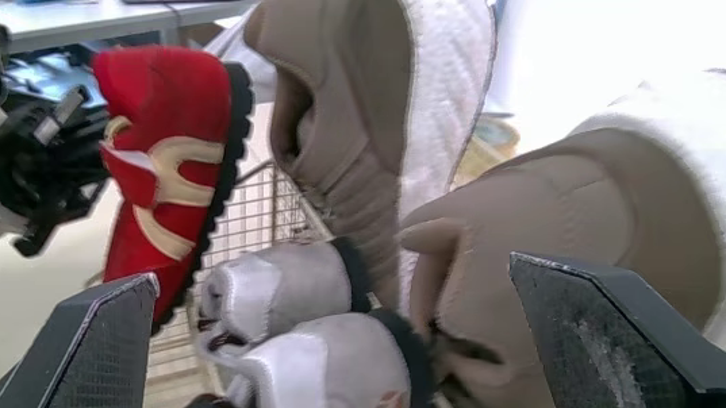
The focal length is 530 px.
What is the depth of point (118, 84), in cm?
21.6
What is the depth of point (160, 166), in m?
0.226
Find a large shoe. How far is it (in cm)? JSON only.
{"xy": [381, 50], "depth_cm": 23.7}
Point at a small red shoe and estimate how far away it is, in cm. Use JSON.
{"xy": [180, 104], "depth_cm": 22.0}
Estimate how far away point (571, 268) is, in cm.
8.4
